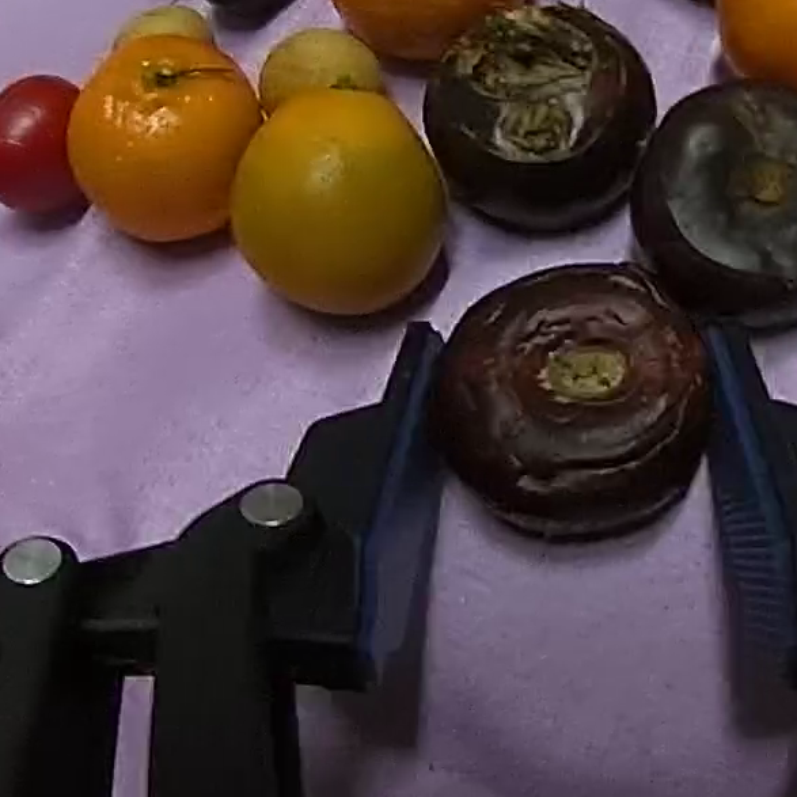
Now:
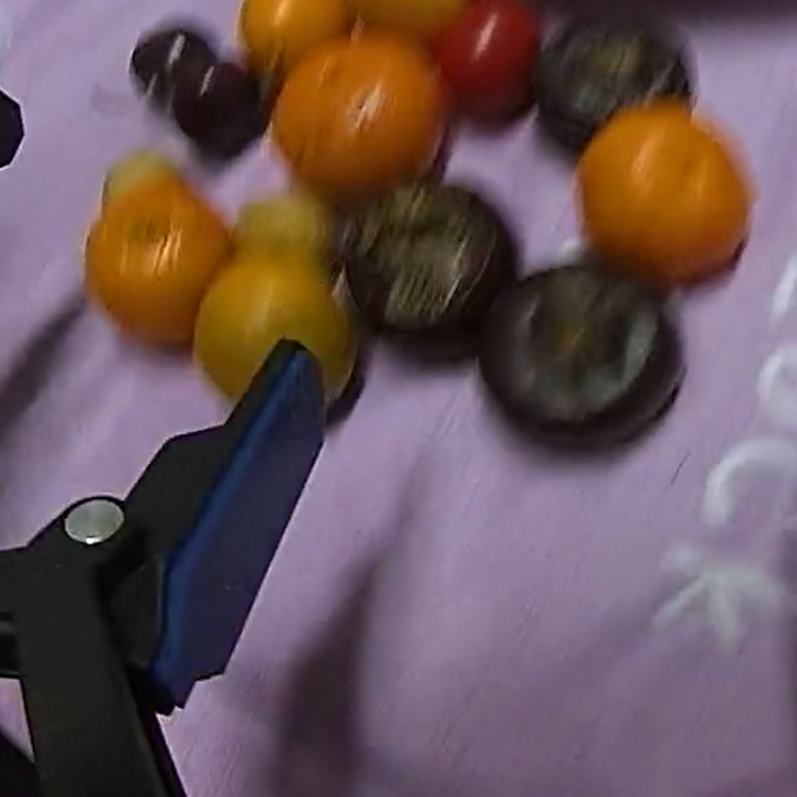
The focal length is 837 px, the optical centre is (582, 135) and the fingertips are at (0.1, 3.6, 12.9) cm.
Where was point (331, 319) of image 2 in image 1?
[419, 170]
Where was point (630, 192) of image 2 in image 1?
[795, 1]
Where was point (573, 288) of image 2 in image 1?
[769, 112]
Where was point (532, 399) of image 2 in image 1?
[723, 256]
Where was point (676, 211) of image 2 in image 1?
out of view
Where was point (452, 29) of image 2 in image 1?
out of view
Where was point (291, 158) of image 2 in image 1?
out of view
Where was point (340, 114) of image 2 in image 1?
out of view
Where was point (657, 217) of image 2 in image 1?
out of view
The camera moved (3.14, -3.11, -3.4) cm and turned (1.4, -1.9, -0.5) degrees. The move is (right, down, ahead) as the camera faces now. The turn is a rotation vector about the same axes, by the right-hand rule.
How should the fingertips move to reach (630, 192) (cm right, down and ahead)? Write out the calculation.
Match in image 1: (795, 1)
Lens distortion: small
With the camera's turn undone = (795, 1) rotated by (-1.4, 1.9, 0.5) degrees = (825, 23)
Shift in x = 825 - 630 = 195 px
Pixels from centre = 825 - 582 = 243 px
Depth = (focal length · move right - pixels from centre · move ahead) / shift = (837 · 3.14 - 243 · (-3.4)) / 195 = (2628.18 - (-826.2)) / 195 = 3454.38 / 195 = 17.7 cm
Right of the camera = (x - centre x) · depth / focal length = (630 - 582) · 17.7 / 837 = 1.0 cm
Down from the camera = (y - centre y) · depth / focal length = (192 - 135) · 17.7 / 837 = 1.2 cm
From the fingertips = (right, down, depth) - fingertips = (1.0, 1.2, 17.7) - (0.1, 3.6, 12.9) = (0.9, -2.4, 4.8) cm
Is that point where the fingertips would close? no
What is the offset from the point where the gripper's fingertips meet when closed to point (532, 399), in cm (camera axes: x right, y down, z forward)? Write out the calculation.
Match in image 1: (723, 256)
Lens distortion: small
With the camera's turn undone = (723, 256) rotated by (-1.4, 1.9, 0.5) degrees = (751, 279)
Shift in x = 751 - 532 = 219 px
Pixels from centre = 751 - 582 = 169 px
Depth = (focal length · move right - pixels from centre · move ahead) / shift = (837 · 3.14 - 169 · (-3.4)) / 219 = (2628.18 - (-574.6)) / 219 = 3202.78 / 219 = 14.6 cm
Right of the camera ≈ -0.9 cm
Down from the camera ≈ 4.8 cm
From the fingertips = (right, down, depth) - fingertips = (-0.9, 4.8, 14.6) - (0.1, 3.6, 12.9) = (-1.0, 1.2, 1.7) cm
Is that point where the fingertips would close? maybe
